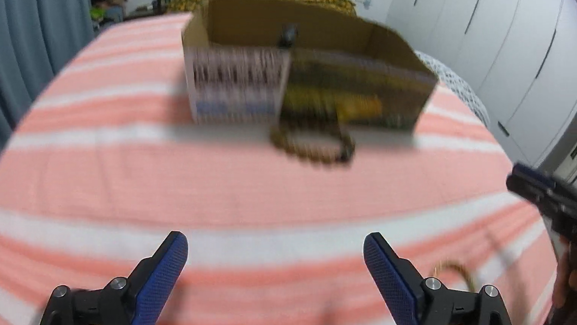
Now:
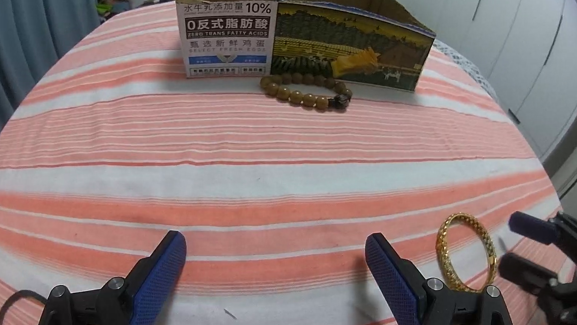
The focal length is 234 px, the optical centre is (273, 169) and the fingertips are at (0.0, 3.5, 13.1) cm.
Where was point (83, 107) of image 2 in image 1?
[87, 147]
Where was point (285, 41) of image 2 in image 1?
[294, 89]
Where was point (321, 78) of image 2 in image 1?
[327, 127]
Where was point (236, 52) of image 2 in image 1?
[245, 100]
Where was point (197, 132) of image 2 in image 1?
[211, 192]
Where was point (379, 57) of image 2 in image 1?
[383, 106]
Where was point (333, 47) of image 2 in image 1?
[339, 95]
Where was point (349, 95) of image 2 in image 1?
[353, 145]
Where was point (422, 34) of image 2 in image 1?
[426, 84]
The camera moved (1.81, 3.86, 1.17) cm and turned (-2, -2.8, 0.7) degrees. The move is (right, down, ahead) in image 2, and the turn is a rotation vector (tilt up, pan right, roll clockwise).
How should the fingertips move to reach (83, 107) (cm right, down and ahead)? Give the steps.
Match in image 1: (87, 147)
Lens distortion: too large to triangulate
Depth ≈ 17.7 cm
Right of the camera ≈ -19.8 cm
Down from the camera ≈ -6.5 cm
From the fingertips = (right, down, depth) - fingertips = (-19.8, -6.5, 17.7) - (0.0, 3.5, 13.1) = (-19.8, -10.0, 4.6) cm
Between the fingers? no
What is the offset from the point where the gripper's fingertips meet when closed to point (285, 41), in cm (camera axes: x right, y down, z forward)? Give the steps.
Match in image 1: (294, 89)
Lens distortion: too large to triangulate
Depth ≈ 19.4 cm
Right of the camera ≈ 1.0 cm
Down from the camera ≈ -12.0 cm
From the fingertips = (right, down, depth) - fingertips = (1.0, -12.0, 19.4) - (0.0, 3.5, 13.1) = (1.0, -15.5, 6.3) cm
Between the fingers? no
